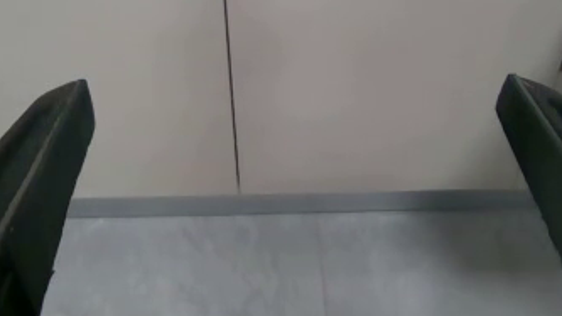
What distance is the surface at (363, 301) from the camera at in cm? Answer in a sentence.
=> Relative to the camera, the surface at (363, 301) sits at a depth of 86.2 centimetres.
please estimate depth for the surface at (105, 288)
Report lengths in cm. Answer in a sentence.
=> The camera sees the surface at (105, 288) at a depth of 86.7 centimetres.
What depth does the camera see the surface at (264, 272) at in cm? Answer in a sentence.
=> In camera coordinates, the surface at (264, 272) has a depth of 89.2 centimetres.
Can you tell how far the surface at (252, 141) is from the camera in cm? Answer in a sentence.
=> The range from the camera to the surface at (252, 141) is 76.9 centimetres.
